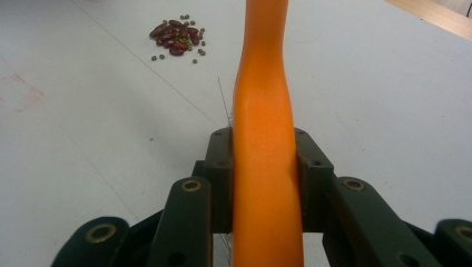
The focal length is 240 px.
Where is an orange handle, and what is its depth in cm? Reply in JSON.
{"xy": [267, 243], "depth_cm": 7.2}
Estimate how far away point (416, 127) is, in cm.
22.1
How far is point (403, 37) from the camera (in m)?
0.286
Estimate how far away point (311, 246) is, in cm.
16.8
